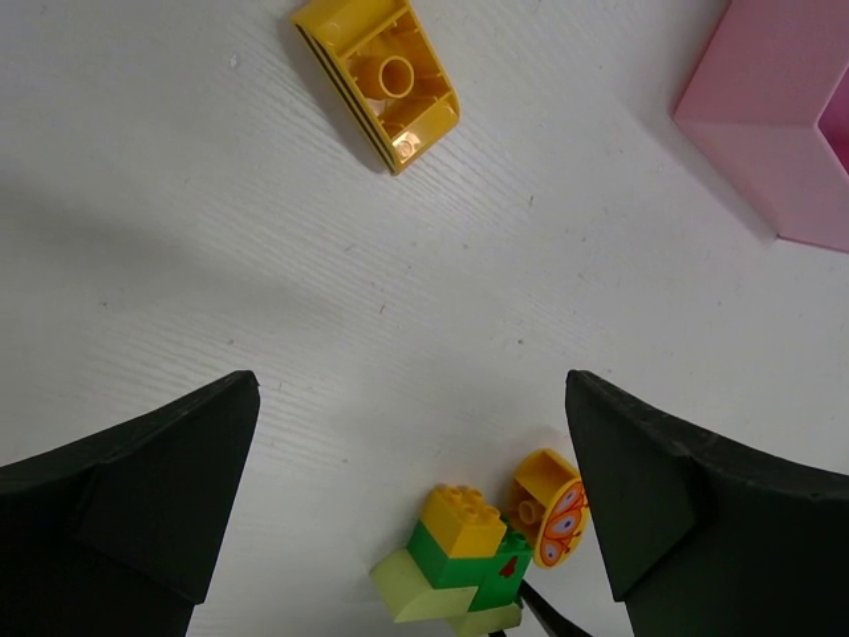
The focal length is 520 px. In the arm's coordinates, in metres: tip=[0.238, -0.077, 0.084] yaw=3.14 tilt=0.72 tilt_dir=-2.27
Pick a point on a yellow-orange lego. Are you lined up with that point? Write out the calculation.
Yellow-orange lego: pixel (467, 527)
Spot straight below the gripper: (322, 308)
Offset right in the picture: about 0.055 m
Offset up in the picture: about -0.116 m
Picture right, in the arm's axes = (cos(yaw), sin(yaw)) = (cos(3.14), sin(3.14)) = (-1.000, 0.002)
Picture up, in the arm's axes = (-sin(yaw), cos(yaw)) = (-0.002, -1.000)
Move = offset right * picture right + offset up * picture up = 0.055 * (-1.000, 0.002) + (-0.116) * (-0.002, -1.000) = (-0.055, 0.116) m
Goal = tip + move = (0.238, -0.077) + (-0.055, 0.116) = (0.183, 0.039) m
Distance to move = sqrt((-0.055)^2 + 0.116^2) = 0.128 m
Lined up (within 0.02 m)? 0.128 >= 0.02, so no
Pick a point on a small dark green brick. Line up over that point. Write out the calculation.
Small dark green brick: pixel (446, 571)
Spot straight below the gripper: (322, 308)
Offset right in the picture: about 0.043 m
Offset up in the picture: about -0.140 m
Picture right, in the arm's axes = (cos(yaw), sin(yaw)) = (cos(3.14), sin(3.14)) = (-1.000, 0.002)
Picture up, in the arm's axes = (-sin(yaw), cos(yaw)) = (-0.002, -1.000)
Move = offset right * picture right + offset up * picture up = 0.043 * (-1.000, 0.002) + (-0.140) * (-0.002, -1.000) = (-0.043, 0.140) m
Goal = tip + move = (0.238, -0.077) + (-0.043, 0.140) = (0.195, 0.063) m
Distance to move = sqrt((-0.043)^2 + 0.140^2) = 0.146 m
Already lined up (within 0.02 m)? 0.146 >= 0.02, so no
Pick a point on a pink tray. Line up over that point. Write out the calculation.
Pink tray: pixel (764, 102)
Spot straight below the gripper: (322, 308)
Offset right in the picture: about 0.195 m
Offset up in the picture: about 0.078 m
Picture right, in the arm's axes = (cos(yaw), sin(yaw)) = (cos(3.14), sin(3.14)) = (-1.000, 0.002)
Picture up, in the arm's axes = (-sin(yaw), cos(yaw)) = (-0.002, -1.000)
Move = offset right * picture right + offset up * picture up = 0.195 * (-1.000, 0.002) + 0.078 * (-0.002, -1.000) = (-0.195, -0.078) m
Goal = tip + move = (0.238, -0.077) + (-0.195, -0.078) = (0.043, -0.155) m
Distance to move = sqrt((-0.195)^2 + (-0.078)^2) = 0.210 m
Already lined up (within 0.02 m)? 0.210 >= 0.02, so no
